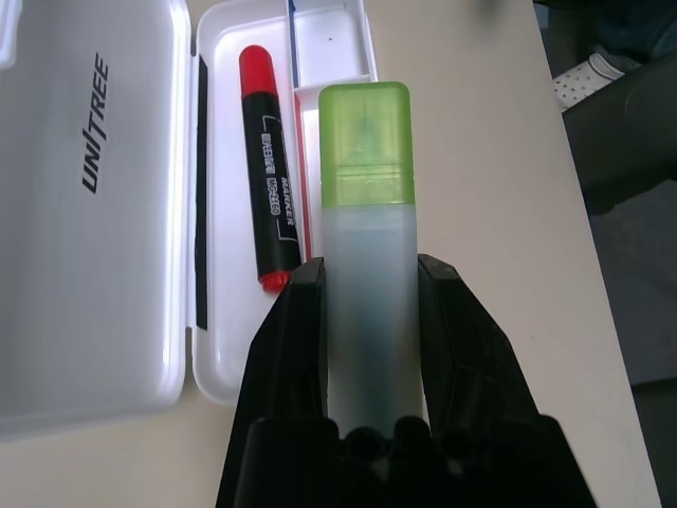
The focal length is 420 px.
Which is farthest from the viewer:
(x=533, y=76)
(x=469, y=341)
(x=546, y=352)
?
(x=533, y=76)

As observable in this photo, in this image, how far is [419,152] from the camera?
7.38 inches

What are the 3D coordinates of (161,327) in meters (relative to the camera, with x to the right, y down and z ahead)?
(-0.067, 0.028, 0.156)

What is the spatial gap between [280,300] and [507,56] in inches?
6.69

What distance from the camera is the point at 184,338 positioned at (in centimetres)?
16.2

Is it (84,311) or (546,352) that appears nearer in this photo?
(84,311)

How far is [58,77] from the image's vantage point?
0.411ft

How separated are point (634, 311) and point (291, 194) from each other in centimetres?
85.6

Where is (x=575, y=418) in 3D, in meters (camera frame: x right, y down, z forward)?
(0.085, 0.060, 0.148)

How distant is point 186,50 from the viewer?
202mm

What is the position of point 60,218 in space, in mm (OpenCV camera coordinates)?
(-80, -10, 119)

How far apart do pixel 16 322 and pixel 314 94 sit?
0.151 metres

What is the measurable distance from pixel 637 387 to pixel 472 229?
0.761ft

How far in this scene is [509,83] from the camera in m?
0.191

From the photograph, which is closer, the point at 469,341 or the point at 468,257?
the point at 469,341

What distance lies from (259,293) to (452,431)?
122 mm

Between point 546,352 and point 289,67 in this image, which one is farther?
point 289,67

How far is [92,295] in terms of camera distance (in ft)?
0.417

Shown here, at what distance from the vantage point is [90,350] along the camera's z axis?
0.401ft

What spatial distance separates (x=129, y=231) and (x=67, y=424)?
0.067 metres

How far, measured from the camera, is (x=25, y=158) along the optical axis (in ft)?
0.354

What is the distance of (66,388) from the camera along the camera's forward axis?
11.1 centimetres

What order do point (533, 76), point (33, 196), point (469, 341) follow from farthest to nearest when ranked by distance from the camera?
point (533, 76)
point (33, 196)
point (469, 341)
